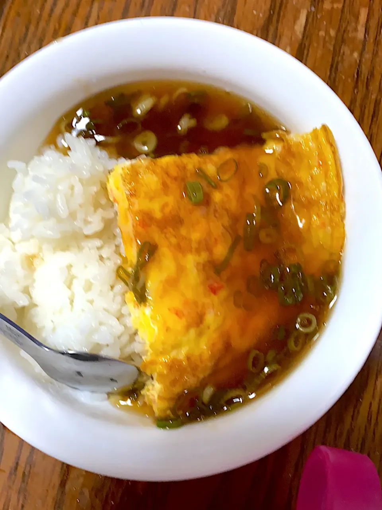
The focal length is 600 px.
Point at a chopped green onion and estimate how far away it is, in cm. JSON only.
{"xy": [136, 273], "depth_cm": 27.4}
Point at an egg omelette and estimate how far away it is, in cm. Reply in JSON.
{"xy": [219, 252], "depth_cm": 27.6}
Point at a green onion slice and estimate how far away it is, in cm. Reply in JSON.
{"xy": [227, 255], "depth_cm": 27.8}
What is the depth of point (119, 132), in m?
0.316
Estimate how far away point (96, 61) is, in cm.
27.6
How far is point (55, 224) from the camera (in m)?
0.294
